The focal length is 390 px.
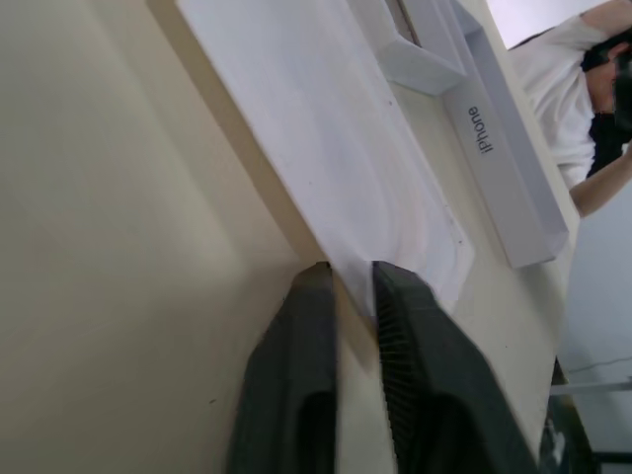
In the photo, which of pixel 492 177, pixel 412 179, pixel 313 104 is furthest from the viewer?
pixel 492 177

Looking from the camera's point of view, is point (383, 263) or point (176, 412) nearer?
point (176, 412)

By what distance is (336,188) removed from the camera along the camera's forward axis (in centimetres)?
11.4

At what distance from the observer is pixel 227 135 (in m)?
0.096

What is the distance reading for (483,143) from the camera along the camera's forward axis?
27.2cm

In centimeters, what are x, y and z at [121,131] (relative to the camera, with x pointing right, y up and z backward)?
(-4.1, 2.2, -8.1)

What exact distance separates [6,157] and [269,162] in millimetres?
55

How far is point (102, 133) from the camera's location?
0.255ft

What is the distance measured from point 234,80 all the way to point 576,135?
105.9 cm

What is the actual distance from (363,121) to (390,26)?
5.6cm

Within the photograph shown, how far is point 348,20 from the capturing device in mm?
172

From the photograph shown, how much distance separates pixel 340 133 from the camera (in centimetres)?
13.0

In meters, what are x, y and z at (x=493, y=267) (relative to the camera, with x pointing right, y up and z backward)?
(0.108, -0.018, -0.234)

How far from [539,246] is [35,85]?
0.929 ft

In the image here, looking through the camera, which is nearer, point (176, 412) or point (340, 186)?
point (176, 412)

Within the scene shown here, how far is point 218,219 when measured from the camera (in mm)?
91

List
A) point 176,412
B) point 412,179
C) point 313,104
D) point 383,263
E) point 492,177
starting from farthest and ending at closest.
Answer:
point 492,177
point 412,179
point 313,104
point 383,263
point 176,412

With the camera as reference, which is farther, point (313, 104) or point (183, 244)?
point (313, 104)

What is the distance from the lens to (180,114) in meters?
0.092

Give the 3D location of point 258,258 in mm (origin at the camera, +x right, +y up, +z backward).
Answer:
(-14, -5, -96)

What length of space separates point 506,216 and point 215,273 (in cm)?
24.2

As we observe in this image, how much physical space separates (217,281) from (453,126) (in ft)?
0.791

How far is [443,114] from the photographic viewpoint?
0.850ft
